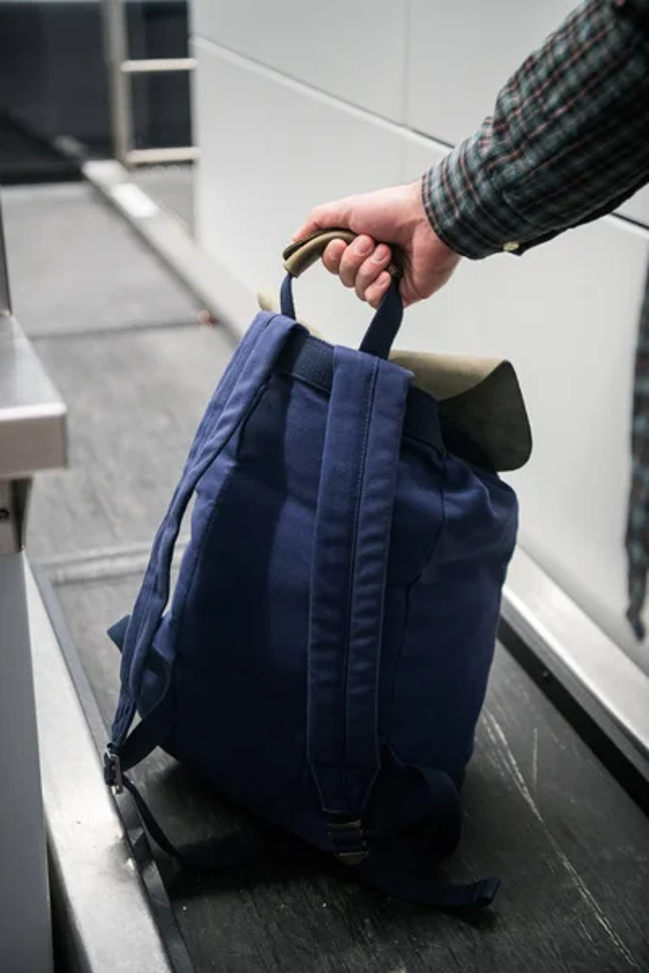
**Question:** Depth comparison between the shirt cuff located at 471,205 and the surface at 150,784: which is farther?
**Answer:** surface at 150,784

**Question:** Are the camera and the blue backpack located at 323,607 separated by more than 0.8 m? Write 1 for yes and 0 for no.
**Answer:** 1

